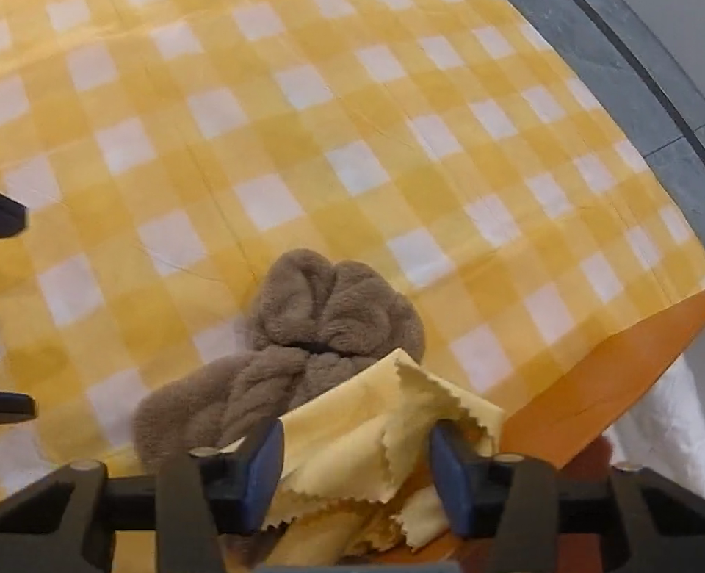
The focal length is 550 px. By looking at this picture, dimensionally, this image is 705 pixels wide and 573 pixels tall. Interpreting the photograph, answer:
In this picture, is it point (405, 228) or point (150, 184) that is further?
point (405, 228)

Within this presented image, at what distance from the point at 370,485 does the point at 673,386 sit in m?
0.165

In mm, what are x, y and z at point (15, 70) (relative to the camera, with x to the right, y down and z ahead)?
(-206, -133, 273)

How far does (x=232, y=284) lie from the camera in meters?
0.262

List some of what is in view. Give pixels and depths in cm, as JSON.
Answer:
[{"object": "yellow cloth", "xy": [360, 436], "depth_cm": 15.7}]

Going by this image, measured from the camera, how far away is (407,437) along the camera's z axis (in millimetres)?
149

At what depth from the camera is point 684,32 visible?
1201 millimetres

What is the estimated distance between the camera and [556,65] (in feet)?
1.320

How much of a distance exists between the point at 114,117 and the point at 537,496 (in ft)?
0.938

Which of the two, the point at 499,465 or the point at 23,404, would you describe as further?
the point at 23,404

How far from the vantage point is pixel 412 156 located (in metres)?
0.320

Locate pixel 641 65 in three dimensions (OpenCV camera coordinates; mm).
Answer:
(738, -572, 1195)

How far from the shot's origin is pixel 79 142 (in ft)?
0.877

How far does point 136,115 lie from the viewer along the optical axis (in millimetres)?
282

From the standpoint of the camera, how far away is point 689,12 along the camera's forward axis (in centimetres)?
115.5

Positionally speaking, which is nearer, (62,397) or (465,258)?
(62,397)

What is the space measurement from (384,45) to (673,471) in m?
0.316

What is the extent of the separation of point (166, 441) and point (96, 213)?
12.3 cm
